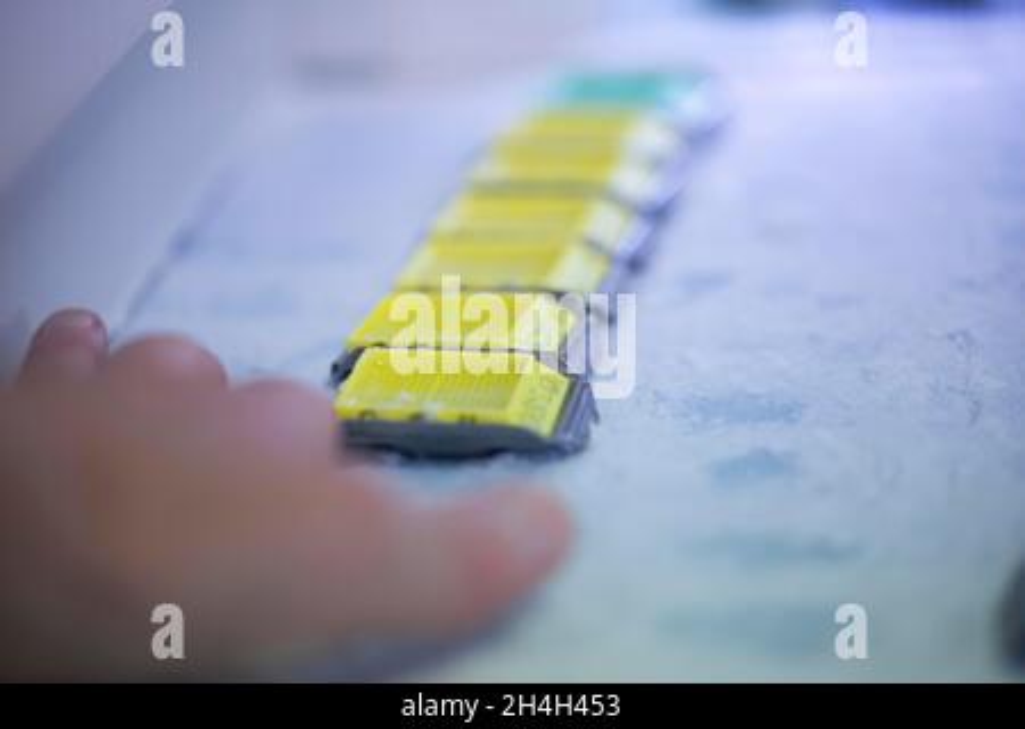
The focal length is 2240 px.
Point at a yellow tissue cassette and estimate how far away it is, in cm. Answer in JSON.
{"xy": [461, 404], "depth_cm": 34.5}
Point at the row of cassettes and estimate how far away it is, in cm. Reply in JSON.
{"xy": [522, 272], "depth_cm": 40.3}
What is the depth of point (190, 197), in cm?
45.5
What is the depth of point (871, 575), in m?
0.310
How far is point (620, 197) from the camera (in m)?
0.444
